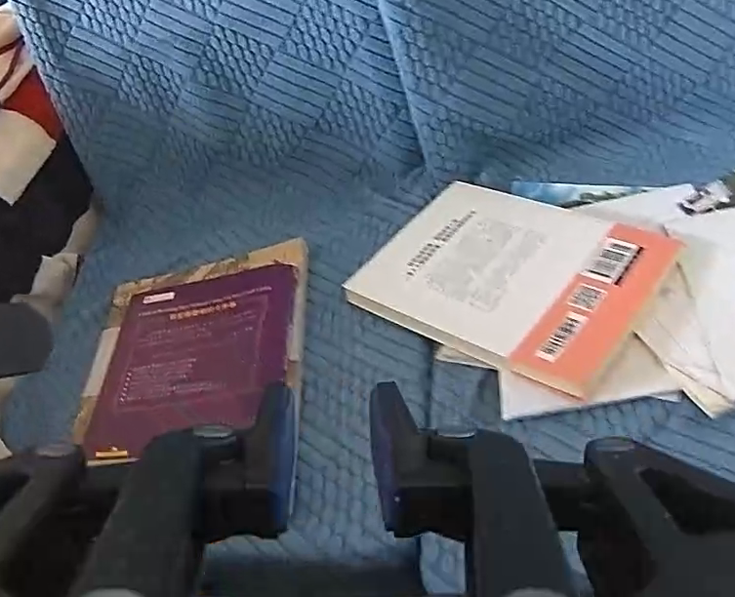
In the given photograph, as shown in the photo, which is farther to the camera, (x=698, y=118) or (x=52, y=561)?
(x=698, y=118)

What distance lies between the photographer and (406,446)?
0.106m

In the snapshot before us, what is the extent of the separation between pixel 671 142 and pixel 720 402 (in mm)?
265

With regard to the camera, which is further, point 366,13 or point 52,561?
point 366,13

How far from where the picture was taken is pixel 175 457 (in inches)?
3.54

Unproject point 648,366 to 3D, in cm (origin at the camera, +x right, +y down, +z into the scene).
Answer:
(17.6, 4.4, 43.1)

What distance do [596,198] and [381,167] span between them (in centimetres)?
19.9

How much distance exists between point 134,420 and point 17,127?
1.207ft

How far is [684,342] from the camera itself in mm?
431

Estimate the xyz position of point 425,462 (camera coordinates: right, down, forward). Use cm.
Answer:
(0.8, 2.3, 10.2)

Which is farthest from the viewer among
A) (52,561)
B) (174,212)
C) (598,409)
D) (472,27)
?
(174,212)

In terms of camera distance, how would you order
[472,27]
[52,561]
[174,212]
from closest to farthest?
[52,561], [472,27], [174,212]

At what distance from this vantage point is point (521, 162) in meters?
0.598

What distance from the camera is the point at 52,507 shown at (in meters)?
0.077

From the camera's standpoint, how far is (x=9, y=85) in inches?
27.06

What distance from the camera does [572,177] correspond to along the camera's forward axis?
0.593 metres

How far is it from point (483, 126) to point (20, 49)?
0.517 meters

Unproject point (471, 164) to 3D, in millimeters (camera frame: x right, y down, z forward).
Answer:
(89, -113, 603)

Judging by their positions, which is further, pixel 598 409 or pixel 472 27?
pixel 472 27

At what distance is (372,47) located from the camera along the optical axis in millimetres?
580

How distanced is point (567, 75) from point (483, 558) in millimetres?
541

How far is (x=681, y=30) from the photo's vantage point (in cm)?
51.2

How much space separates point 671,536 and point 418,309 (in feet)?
1.422
